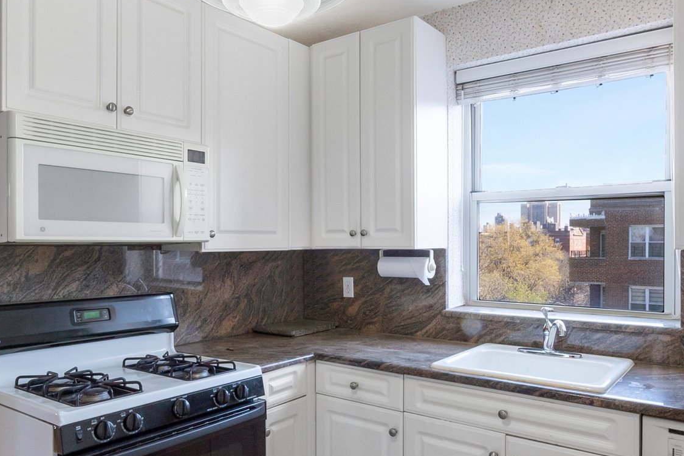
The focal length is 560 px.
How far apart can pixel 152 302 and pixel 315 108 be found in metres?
1.23

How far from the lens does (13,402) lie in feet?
5.52

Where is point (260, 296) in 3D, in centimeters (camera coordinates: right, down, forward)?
(-43, 37, 299)

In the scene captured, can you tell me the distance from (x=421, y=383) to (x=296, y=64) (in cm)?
166

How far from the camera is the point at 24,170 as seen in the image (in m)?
1.72

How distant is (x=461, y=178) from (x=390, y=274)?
0.60 metres

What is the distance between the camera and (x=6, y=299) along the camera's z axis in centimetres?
202

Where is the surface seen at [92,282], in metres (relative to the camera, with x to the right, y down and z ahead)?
(-0.99, 0.22, 2.27)

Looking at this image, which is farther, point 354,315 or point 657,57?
point 354,315

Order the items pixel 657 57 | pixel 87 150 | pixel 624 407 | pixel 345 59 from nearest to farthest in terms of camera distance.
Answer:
pixel 624 407
pixel 87 150
pixel 657 57
pixel 345 59

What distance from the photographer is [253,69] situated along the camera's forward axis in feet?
8.42

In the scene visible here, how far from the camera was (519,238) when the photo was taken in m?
2.63

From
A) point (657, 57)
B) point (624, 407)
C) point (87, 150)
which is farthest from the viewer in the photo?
point (657, 57)

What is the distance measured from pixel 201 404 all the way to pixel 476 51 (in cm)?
197

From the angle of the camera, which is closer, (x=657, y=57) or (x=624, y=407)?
(x=624, y=407)

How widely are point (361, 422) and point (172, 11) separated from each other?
1777 mm

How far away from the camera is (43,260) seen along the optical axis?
213 centimetres

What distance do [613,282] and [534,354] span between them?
1.59 ft

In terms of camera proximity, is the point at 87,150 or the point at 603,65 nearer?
the point at 87,150

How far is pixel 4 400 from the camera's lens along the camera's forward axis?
1.72 metres

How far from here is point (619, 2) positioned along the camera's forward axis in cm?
224

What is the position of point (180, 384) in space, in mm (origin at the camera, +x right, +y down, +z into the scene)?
(-516, 507, 1815)

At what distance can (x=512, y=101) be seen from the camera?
8.77ft
